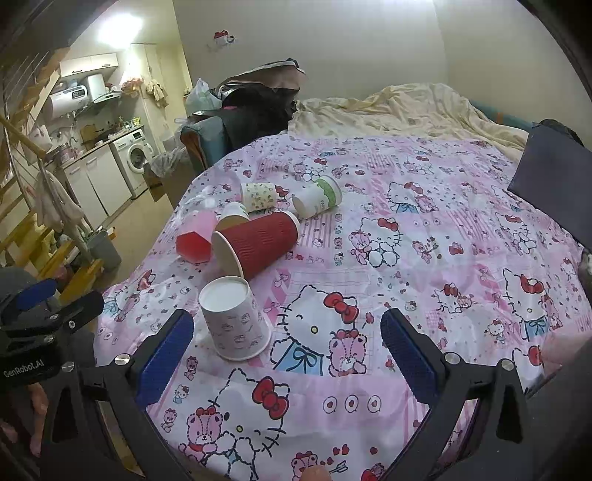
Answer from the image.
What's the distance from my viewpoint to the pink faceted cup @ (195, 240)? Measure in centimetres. about 36 cm
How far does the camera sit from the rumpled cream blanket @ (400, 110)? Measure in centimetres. about 111 cm
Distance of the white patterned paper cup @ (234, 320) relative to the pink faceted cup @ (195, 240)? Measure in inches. about 8 in
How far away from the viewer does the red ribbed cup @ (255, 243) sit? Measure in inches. about 13 in
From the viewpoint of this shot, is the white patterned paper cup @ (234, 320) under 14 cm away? no
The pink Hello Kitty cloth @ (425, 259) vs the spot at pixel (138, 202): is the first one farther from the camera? no
